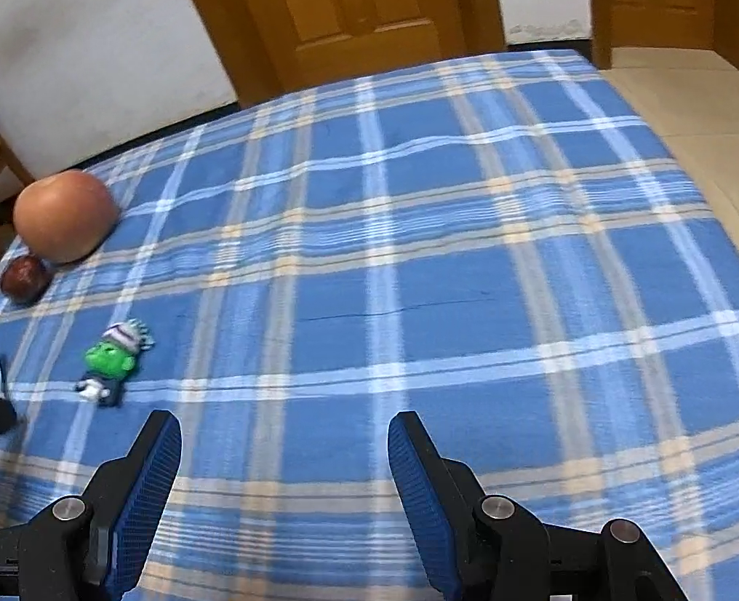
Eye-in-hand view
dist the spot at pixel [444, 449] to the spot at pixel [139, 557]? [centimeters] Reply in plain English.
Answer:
That's roughly 10.7 centimetres.
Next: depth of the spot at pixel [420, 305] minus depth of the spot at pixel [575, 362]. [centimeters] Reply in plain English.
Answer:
3.2 centimetres, approximately.
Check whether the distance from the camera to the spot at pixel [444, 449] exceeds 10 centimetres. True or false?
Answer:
True.
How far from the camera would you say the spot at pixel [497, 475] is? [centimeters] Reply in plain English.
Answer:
13.9 centimetres from the camera.
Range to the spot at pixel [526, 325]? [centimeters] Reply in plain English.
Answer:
Around 17.2 centimetres.
